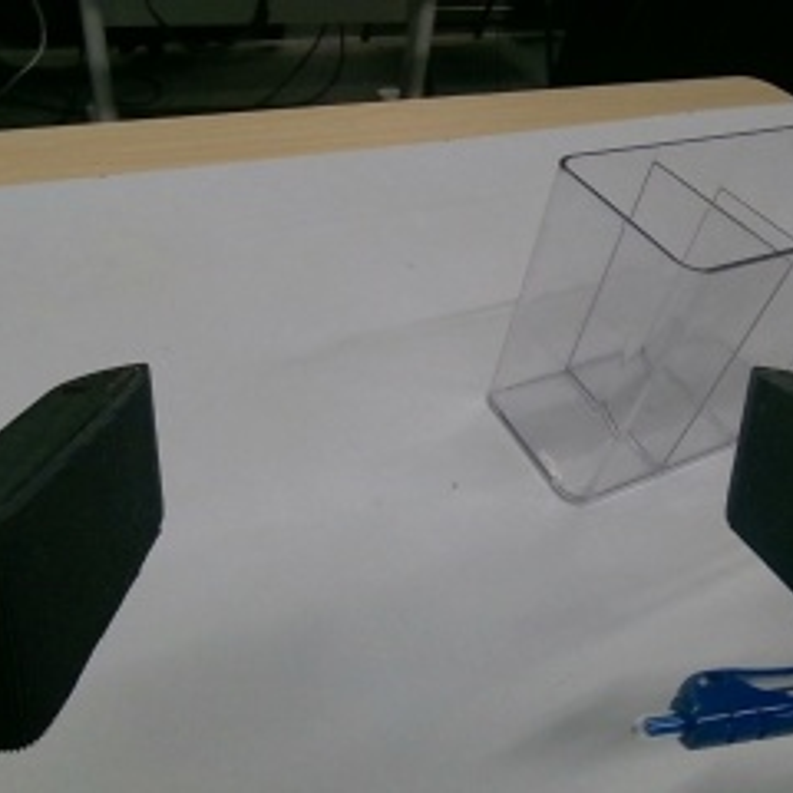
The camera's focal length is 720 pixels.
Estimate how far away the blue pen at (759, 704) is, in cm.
16.4
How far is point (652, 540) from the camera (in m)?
0.247
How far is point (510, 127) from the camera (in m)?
0.503
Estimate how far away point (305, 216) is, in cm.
35.9
